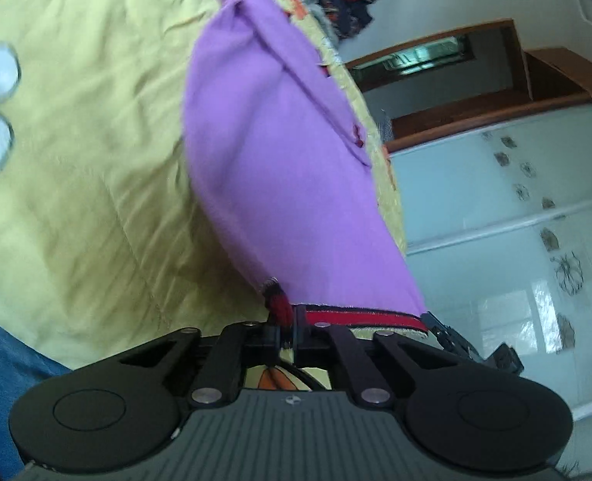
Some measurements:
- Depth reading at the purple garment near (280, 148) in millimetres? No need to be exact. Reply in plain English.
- The depth is 282 millimetres.
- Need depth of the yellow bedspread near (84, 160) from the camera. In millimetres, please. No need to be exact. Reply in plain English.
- It's roughly 113 millimetres from the lens.
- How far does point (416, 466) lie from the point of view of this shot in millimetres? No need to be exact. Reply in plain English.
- Roughly 37 millimetres from the viewpoint.
